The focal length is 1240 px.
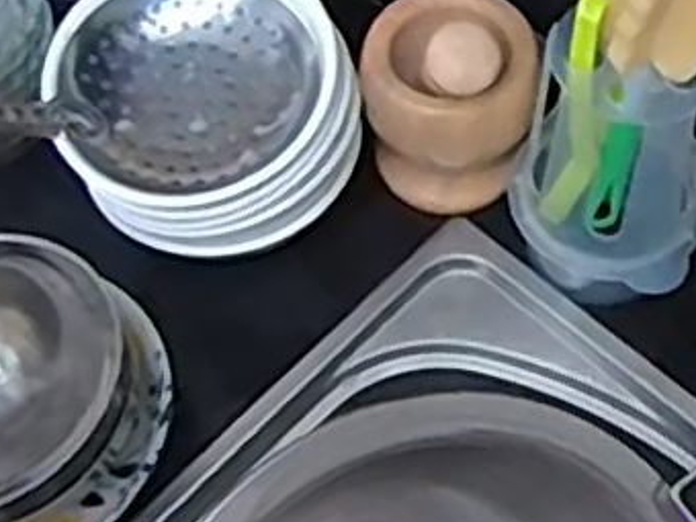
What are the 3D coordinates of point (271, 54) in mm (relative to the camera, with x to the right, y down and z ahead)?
(-45, -123, 733)

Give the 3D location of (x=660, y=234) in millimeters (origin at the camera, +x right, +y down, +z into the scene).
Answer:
(171, -15, 672)

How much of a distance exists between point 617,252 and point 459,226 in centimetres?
12.3

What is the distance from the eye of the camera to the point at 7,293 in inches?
26.23

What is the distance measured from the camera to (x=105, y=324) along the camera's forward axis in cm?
67.7

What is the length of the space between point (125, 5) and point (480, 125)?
8.56 inches

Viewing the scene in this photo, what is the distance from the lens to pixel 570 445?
530 millimetres

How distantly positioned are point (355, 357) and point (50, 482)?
200 millimetres

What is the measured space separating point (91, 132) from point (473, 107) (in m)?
0.21

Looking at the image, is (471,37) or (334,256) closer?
(471,37)

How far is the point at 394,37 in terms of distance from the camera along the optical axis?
2.396 feet

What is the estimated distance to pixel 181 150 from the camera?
0.70 metres

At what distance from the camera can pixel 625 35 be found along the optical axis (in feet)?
1.85

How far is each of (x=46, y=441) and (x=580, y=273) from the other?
0.31 metres

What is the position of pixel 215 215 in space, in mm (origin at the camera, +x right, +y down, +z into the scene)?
(-72, -25, 688)

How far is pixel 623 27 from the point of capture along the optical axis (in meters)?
0.56

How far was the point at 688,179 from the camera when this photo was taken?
0.64 m

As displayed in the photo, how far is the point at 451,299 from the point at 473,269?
0.076ft

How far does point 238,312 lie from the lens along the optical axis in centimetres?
79.7
